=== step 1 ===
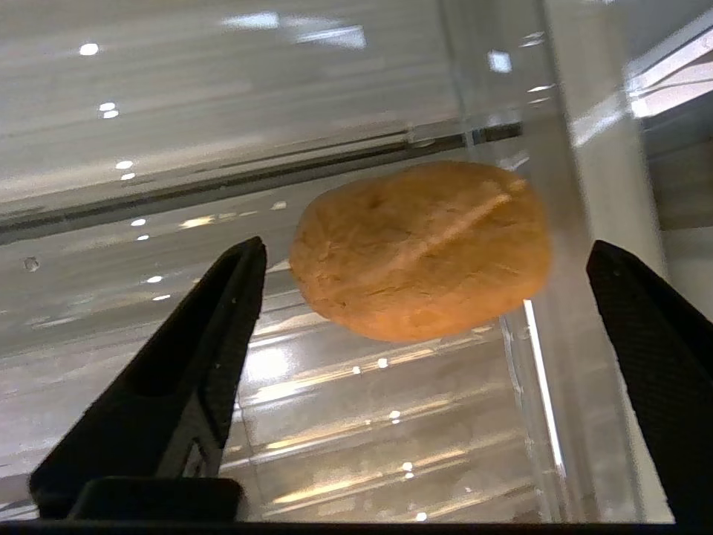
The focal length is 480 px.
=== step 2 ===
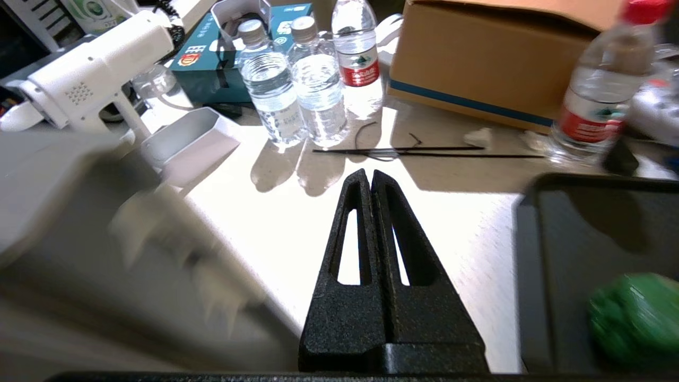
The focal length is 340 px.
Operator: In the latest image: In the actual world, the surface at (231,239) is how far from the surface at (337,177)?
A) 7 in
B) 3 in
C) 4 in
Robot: A)
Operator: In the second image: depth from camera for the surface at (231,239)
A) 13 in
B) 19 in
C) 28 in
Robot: B)
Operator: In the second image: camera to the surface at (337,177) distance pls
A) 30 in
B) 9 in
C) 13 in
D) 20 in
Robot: D)
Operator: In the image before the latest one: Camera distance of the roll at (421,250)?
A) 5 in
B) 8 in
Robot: A)
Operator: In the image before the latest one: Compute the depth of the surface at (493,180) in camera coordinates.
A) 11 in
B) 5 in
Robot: B)
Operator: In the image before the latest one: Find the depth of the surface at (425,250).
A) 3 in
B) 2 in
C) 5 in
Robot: C)
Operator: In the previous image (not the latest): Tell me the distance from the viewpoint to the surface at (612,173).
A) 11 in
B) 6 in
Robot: B)
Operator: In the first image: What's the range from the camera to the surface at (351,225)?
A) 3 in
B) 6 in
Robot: B)
